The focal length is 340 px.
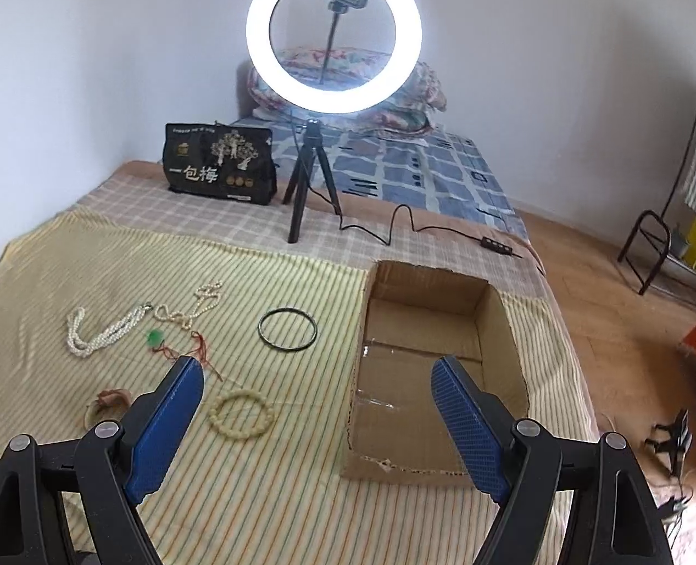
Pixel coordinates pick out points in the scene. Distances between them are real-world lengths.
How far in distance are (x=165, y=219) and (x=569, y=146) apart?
1.879 m

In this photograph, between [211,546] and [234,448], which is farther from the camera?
[234,448]

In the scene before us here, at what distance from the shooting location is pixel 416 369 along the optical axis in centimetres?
37.2

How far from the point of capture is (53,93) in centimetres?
36.7

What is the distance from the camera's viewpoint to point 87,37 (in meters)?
0.378

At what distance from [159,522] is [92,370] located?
0.189 metres

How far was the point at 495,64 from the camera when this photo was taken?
4.189 feet

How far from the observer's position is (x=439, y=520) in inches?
9.56

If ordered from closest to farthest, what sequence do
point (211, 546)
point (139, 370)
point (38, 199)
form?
point (211, 546), point (139, 370), point (38, 199)

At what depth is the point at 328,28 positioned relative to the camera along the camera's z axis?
127.3cm

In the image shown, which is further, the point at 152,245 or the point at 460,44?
the point at 460,44

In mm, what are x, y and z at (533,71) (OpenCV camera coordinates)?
(946, -1016, 1242)

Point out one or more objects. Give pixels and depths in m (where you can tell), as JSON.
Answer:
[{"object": "cardboard box", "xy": [501, 322], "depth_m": 0.377}, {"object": "beaded bracelet", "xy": [240, 415]}]

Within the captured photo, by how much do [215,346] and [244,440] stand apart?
0.386ft

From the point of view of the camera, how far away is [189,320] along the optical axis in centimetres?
37.4

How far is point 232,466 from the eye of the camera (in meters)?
0.257

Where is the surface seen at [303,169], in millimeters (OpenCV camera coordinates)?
(-70, -182, 520)

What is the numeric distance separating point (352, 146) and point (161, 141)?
0.601m
